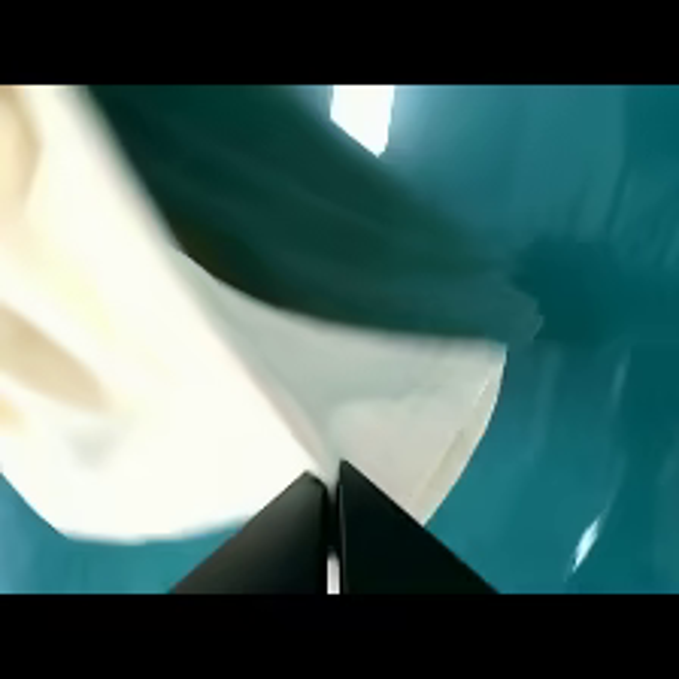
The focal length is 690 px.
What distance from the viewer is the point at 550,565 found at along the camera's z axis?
27.9 cm

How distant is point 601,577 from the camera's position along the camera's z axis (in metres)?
0.27

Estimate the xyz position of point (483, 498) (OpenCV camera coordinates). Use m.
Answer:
(0.076, 0.049, 0.279)

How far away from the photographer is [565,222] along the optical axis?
235mm

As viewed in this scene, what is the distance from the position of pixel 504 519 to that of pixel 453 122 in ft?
0.50

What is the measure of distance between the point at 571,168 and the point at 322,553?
171 millimetres

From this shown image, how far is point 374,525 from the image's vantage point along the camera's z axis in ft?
0.42

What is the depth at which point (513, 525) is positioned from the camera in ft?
0.92

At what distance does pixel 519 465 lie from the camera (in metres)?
0.27

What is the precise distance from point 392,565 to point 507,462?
171 mm

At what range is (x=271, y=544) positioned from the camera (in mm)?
120

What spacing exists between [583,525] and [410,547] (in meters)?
0.18

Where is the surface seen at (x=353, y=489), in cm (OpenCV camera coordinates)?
(1.2, 2.4, 14.7)

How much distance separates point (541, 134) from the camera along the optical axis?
0.23m

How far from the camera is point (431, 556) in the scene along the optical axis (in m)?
0.12

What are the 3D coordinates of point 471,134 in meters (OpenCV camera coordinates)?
(0.060, -0.083, 0.237)
